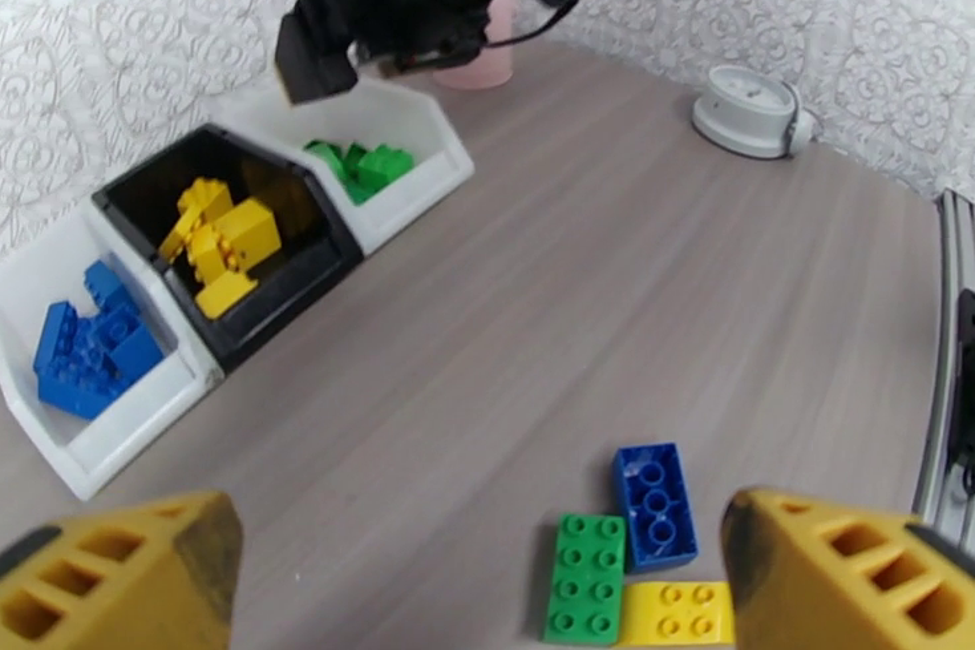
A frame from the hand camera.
Prompt: Hit the blue brick at (648,475) sideways toward the nearest side edge of the frame. Which way is that, left or right?
Response: right

Prompt: If a wipe transition reveals the image starting from the right edge, is the gripper revealed before or after the blue brick at (648,475)?
Response: after

Prompt: From the camera's view, does the square green brick at (589,548) add to the count of things on the gripper's right side?
Response: yes

